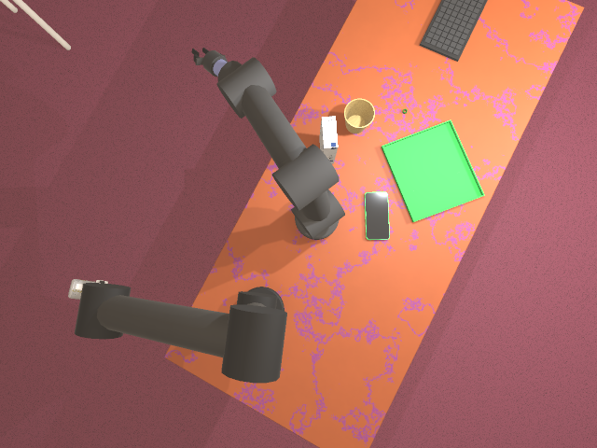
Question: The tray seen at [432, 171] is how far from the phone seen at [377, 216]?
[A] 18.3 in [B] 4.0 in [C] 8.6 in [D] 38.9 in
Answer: [C]

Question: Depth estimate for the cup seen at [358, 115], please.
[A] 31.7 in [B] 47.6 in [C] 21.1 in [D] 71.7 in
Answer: [B]

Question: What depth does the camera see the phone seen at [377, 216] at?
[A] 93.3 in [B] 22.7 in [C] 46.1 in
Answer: [C]

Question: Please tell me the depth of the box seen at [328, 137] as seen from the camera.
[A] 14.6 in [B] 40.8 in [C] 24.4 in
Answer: [B]

